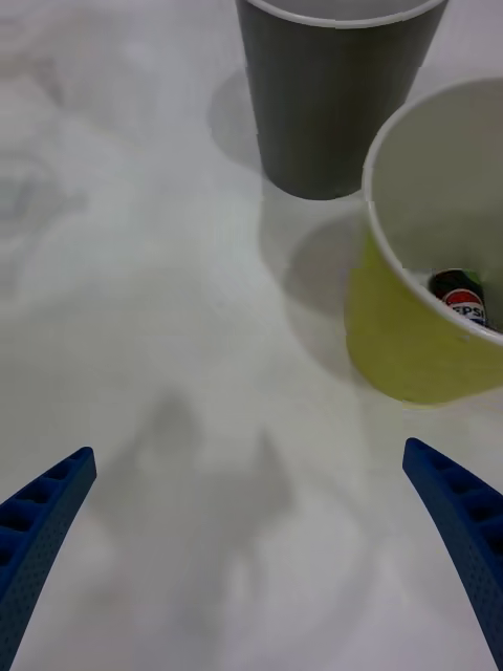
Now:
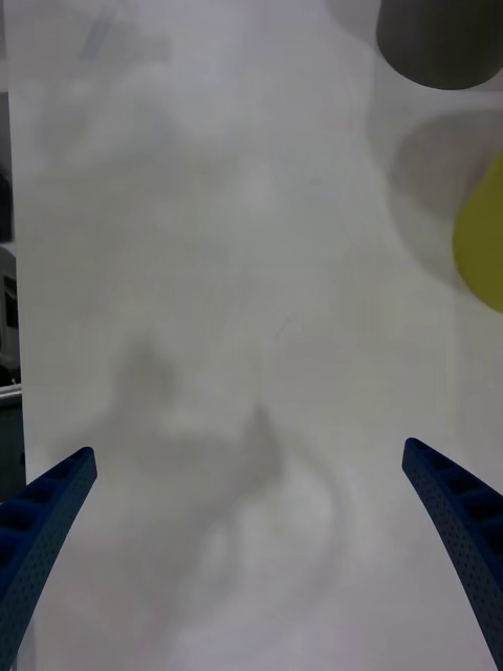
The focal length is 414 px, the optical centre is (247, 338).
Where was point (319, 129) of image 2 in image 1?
[219, 252]
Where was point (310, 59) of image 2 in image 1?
[208, 190]
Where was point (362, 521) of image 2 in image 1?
[287, 624]
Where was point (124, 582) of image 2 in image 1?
out of view
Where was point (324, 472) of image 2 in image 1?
[248, 579]
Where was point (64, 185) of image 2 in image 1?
out of view
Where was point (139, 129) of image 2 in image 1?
[63, 275]
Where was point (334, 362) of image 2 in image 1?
[249, 470]
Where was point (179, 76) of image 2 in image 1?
[95, 222]
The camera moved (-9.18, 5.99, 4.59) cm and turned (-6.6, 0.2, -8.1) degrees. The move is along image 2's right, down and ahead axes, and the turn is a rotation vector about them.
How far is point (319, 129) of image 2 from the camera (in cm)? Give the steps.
In image 1: (219, 252)
Lens distortion: small
Corrected for the turn = (219, 252) rotated by (6.6, -0.2, 8.1) degrees = (233, 198)
Parallax in x = 233 - 319 = -86 px
Pixels from centre = 233 - 247 = -14 px
Depth = (focal length × move right - pixels from centre × move ahead) / parallax = (414 × (-9.18) - (-14) × 4.59) / (-86) = (-3800.52 - (-64.26)) / (-86) = -3736.26 / (-86) = 43.4 cm
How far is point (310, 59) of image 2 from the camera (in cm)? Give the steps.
In image 1: (208, 190)
Lens distortion: too large to triangulate
Estimated depth ≈ 46.1 cm
